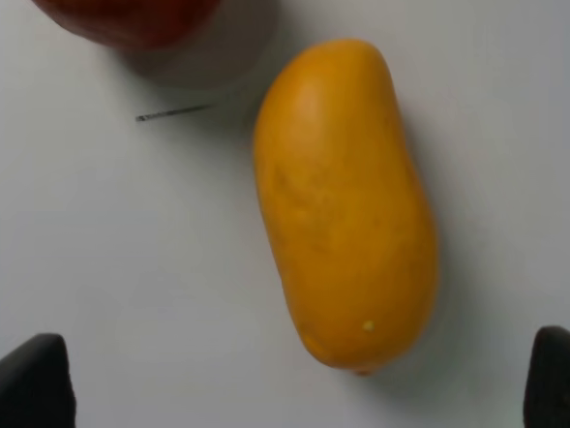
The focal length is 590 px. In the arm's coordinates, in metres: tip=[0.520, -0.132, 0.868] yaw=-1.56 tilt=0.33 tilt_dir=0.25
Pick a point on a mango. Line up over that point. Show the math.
Mango: pixel (345, 206)
Where the gripper would land: (302, 261)
Gap right in the picture ≈ 0.014 m
Gap up in the picture ≈ 0.020 m
Picture right, in the arm's axes = (cos(yaw), sin(yaw)) = (cos(-1.56), sin(-1.56)) = (0.011, -1.000)
Picture up, in the arm's axes = (-sin(yaw), cos(yaw)) = (1.000, 0.011)
Move = gap right × picture right + gap up × picture up = 0.014 × (0.011, -1.000) + 0.020 × (1.000, 0.011) = (0.020, -0.014) m
New position = tip + move = (0.520, -0.132) + (0.020, -0.014) = (0.540, -0.146) m
Distance to move = √(0.020² + (-0.014)²) = 0.024 m
Lined up before moving (within 0.02 m)? 0.024 ≥ 0.02, so no
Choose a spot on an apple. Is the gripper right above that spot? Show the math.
Apple: pixel (122, 0)
Where the gripper would land: (302, 261)
Gap right in the picture ≈ -0.059 m
Gap up in the picture ≈ 0.088 m
Picture right, in the arm's axes = (cos(yaw), sin(yaw)) = (cos(-1.56), sin(-1.56)) = (0.011, -1.000)
Picture up, in the arm's axes = (-sin(yaw), cos(yaw)) = (1.000, 0.011)
Move = gap right × picture right + gap up × picture up = -0.059 × (0.011, -1.000) + 0.088 × (1.000, 0.011) = (0.087, 0.060) m
New position = tip + move = (0.520, -0.132) + (0.087, 0.060) = (0.607, -0.072) m
Distance to move = √(0.087² + 0.060²) = 0.106 m
Lined up (within 0.02 m)? 0.106 ≥ 0.02, so no
